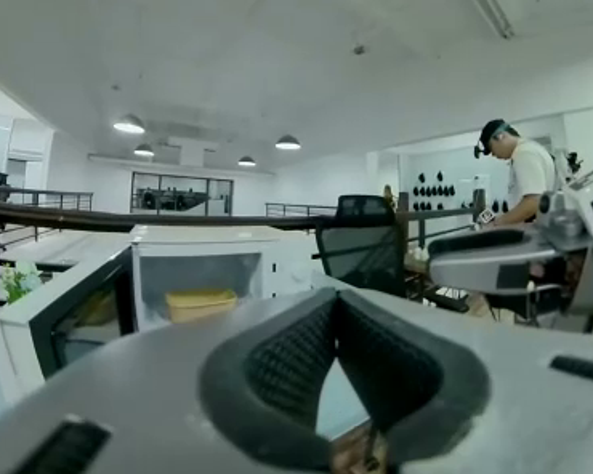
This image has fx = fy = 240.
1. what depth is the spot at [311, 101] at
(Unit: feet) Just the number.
15.8
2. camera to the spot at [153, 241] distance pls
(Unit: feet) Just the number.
1.7
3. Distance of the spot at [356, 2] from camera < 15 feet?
Yep
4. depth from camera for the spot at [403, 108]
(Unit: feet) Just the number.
11.6
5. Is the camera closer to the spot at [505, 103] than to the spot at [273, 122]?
Yep
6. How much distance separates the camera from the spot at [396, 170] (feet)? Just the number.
16.9
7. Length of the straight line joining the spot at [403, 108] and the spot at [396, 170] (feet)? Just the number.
6.1
